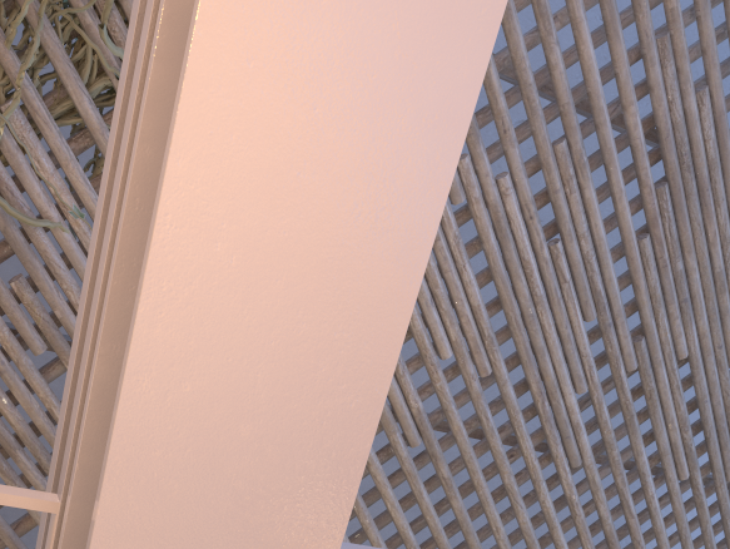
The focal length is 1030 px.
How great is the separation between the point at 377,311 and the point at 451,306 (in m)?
1.95

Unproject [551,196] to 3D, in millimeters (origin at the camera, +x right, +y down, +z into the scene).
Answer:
(428, -158, 2627)

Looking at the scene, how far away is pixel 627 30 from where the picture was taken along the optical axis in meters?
4.10

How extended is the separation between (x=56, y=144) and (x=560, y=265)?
120cm

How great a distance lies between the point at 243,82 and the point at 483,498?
2.26 m

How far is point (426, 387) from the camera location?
2623 millimetres

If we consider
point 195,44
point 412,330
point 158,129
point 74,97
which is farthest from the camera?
point 412,330

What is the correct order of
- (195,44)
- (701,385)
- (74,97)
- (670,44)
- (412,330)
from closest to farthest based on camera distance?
1. (195,44)
2. (74,97)
3. (412,330)
4. (670,44)
5. (701,385)

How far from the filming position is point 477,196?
8.24 ft

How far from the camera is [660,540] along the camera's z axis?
3047 millimetres

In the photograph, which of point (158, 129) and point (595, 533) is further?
point (595, 533)

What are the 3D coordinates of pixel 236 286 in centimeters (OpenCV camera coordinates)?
(-7, 1, 57)

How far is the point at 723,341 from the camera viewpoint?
2.98 m

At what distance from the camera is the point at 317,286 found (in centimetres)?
58

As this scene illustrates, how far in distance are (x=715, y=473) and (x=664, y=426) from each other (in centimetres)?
30

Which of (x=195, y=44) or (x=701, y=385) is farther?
(x=701, y=385)

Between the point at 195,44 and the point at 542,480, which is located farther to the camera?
the point at 542,480

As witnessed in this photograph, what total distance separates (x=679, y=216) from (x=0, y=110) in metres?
1.62

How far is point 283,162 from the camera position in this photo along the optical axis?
0.57 m

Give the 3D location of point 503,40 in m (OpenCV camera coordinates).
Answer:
(0.45, -0.70, 3.93)

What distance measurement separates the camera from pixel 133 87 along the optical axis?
0.65 meters

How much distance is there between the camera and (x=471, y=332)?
258 cm

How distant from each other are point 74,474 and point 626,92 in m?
2.22
